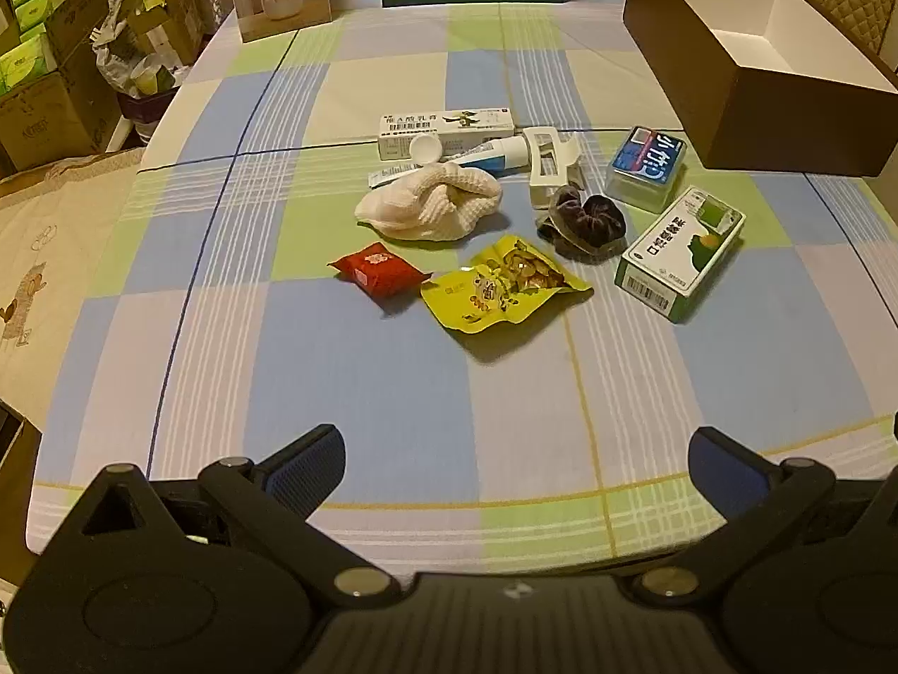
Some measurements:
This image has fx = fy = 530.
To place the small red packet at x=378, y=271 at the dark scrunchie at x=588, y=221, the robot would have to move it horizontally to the right in the image.
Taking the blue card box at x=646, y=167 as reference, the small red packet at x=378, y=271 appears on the left side in the photo.
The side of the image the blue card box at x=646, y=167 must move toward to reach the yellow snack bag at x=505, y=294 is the left.
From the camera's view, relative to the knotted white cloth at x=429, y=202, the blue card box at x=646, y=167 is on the right.
